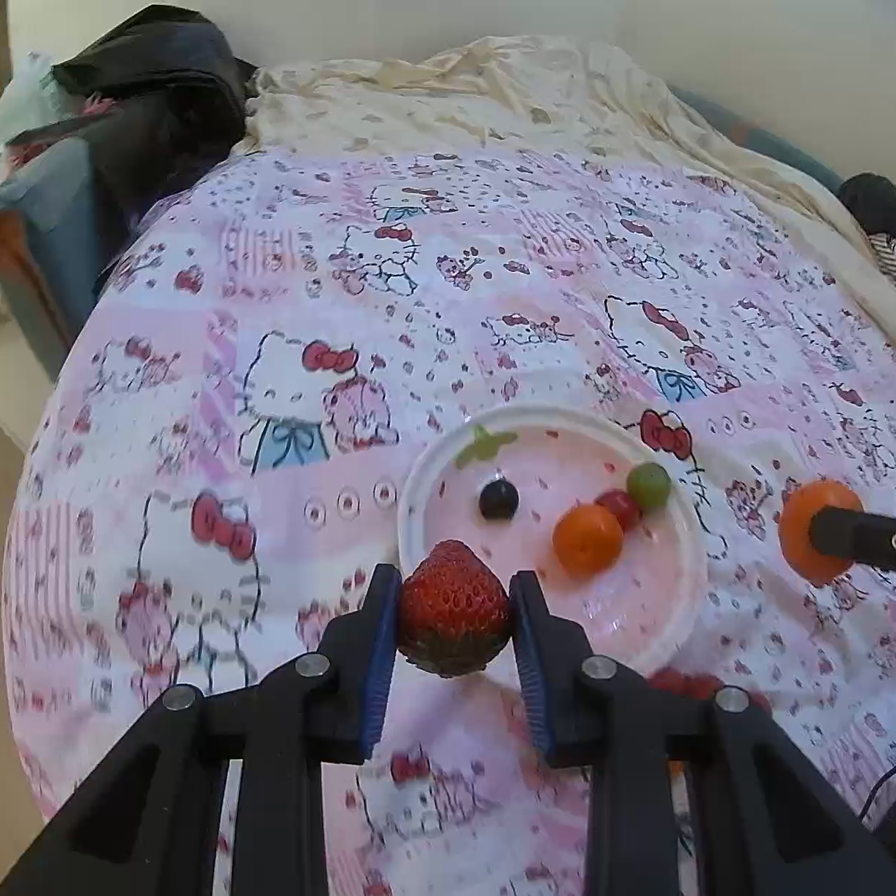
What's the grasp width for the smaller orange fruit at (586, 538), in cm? 4.2
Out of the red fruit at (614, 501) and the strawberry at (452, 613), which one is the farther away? red fruit
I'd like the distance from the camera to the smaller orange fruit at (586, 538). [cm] 24.9
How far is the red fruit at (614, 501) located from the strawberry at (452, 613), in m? 0.202
